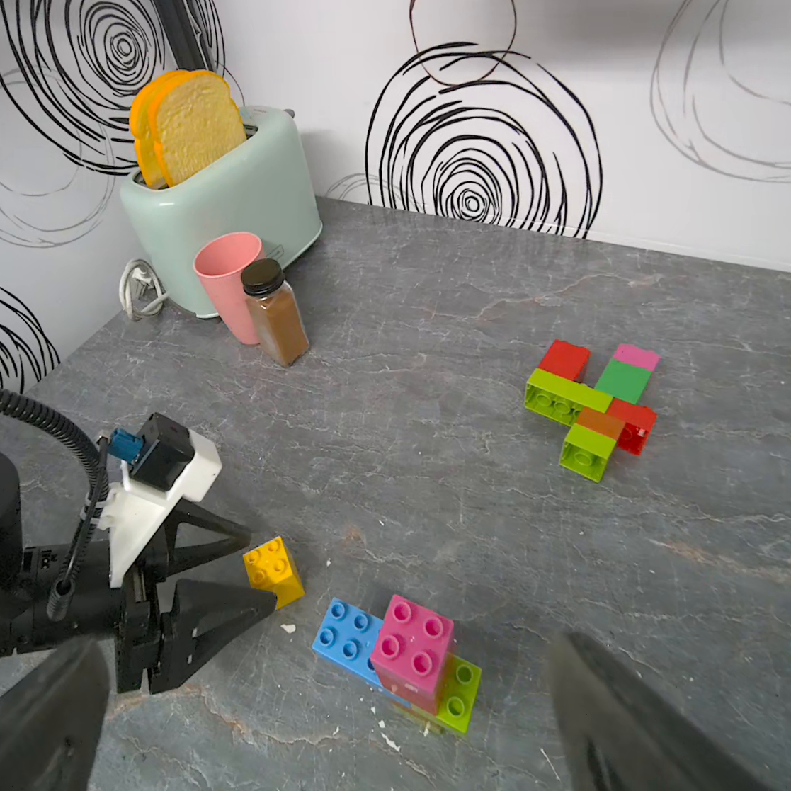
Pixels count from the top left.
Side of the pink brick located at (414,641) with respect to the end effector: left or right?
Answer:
For the pink brick located at (414,641), it's right.
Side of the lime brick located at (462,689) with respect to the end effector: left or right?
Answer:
For the lime brick located at (462,689), it's right.
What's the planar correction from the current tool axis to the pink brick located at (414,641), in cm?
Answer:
Go 4.1 cm to the right and 11.5 cm down.
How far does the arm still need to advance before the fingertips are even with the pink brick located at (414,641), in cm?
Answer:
9.1 cm more.
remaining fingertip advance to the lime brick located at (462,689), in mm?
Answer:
Close to 103 mm.
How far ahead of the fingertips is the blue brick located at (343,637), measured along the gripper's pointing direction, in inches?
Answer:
Approx. 5.3 in.
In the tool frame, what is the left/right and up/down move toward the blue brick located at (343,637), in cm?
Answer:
The sideways and vertical offset from the gripper's axis to the blue brick located at (343,637) is 0.8 cm to the right and 16.9 cm down.
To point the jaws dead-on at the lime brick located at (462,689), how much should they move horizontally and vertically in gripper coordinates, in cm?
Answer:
Aligning the claw with the lime brick located at (462,689) in the gripper's frame takes 7.3 cm to the right and 16.8 cm down.
